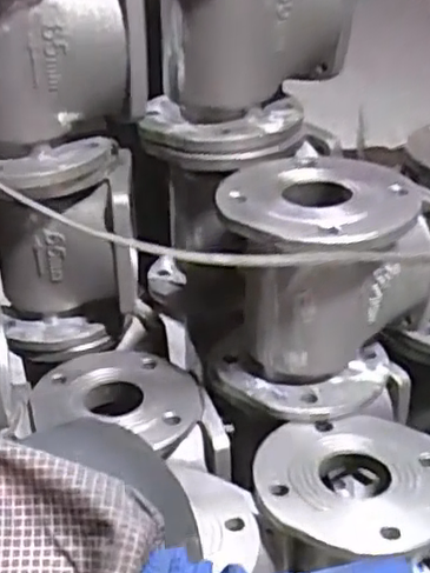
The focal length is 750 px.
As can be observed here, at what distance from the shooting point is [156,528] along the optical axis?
261 mm

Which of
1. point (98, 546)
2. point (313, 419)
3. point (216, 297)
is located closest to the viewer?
point (98, 546)

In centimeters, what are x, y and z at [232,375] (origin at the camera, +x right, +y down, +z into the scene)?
(1.8, 9.5, 79.5)

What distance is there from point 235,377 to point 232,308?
14.7cm

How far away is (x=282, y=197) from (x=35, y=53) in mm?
257

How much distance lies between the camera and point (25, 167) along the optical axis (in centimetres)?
75.3

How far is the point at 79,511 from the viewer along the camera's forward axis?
0.249m

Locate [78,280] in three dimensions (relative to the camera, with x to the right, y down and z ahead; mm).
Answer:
(-151, -5, 838)

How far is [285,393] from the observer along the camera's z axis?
0.772 meters

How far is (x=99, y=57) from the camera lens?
75.9cm

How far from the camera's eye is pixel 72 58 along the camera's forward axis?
0.742m

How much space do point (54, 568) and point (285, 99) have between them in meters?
0.702

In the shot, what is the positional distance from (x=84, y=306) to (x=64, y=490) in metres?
0.620

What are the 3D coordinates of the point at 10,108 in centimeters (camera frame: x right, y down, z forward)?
(-20.2, -16.9, 76.6)

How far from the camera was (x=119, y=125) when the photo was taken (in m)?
0.817

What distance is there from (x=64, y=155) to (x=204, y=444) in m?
0.324

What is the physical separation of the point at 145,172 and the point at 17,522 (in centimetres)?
64.8

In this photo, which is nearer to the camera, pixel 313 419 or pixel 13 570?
pixel 13 570

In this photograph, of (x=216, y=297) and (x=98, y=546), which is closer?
(x=98, y=546)

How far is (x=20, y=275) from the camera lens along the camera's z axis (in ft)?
2.761

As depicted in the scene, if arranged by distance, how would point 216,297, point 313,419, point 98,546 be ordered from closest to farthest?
point 98,546 → point 313,419 → point 216,297

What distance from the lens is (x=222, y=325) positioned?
0.946 metres
